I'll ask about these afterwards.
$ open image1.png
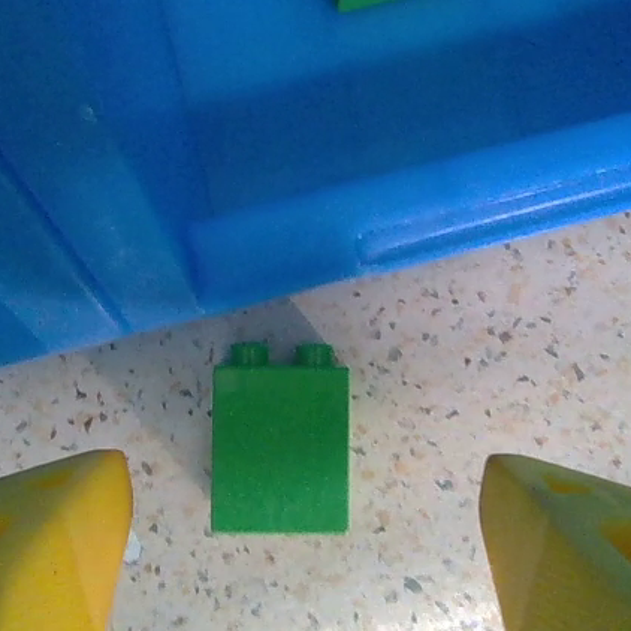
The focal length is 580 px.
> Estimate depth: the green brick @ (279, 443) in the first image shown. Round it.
about 0.13 metres
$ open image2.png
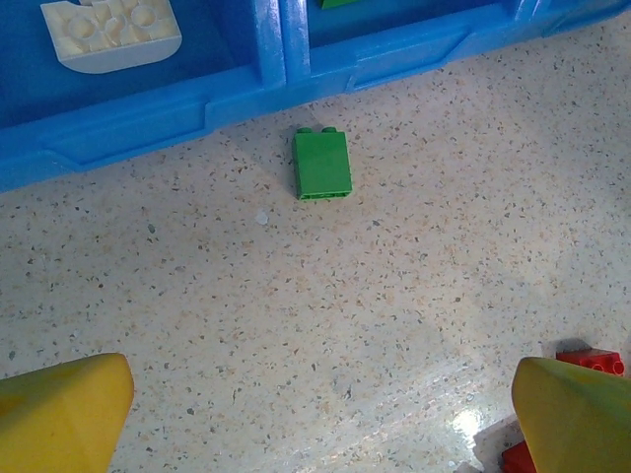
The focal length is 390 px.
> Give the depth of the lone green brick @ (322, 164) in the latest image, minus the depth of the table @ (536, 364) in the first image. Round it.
0.08 metres
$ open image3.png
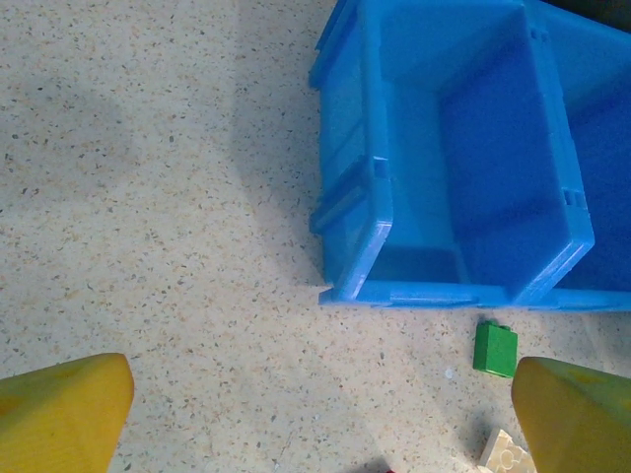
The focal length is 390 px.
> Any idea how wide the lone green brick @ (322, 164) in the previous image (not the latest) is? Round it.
about 0.03 metres
